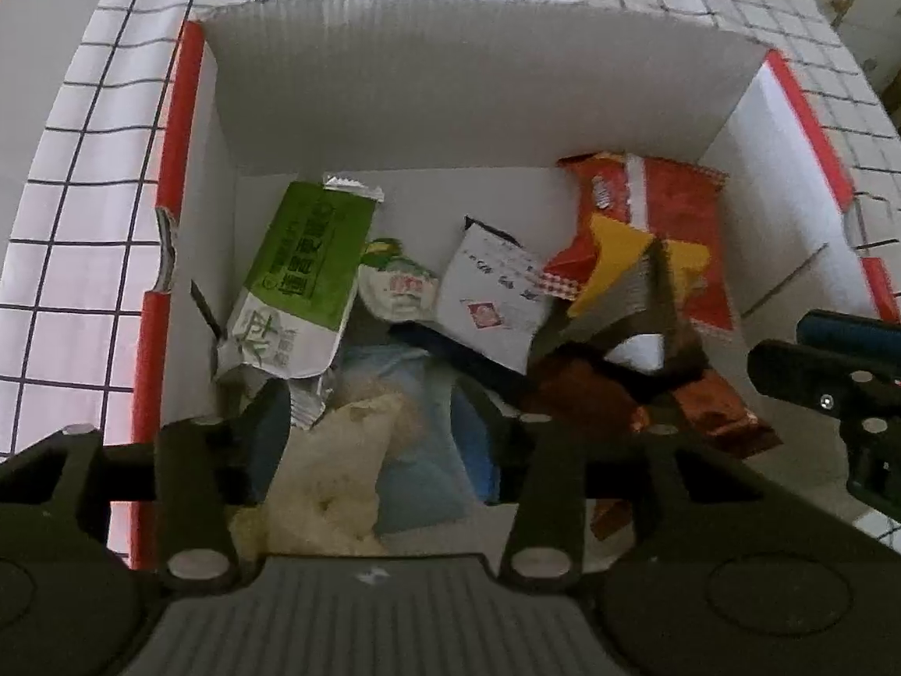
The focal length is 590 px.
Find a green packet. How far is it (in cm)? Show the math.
Pixel: (292, 308)
Endpoints: (251, 265), (352, 302)
Size in pixels = sqrt((352 - 251)^2 + (302 - 265)^2) = 108 px
True size: about 4.6 cm
Depth = focal length * true size / size in pixels = 590 * 4.6 / 108 = 25.1 cm
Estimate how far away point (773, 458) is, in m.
0.211
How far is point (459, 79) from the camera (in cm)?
25.6
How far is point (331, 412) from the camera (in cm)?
21.2
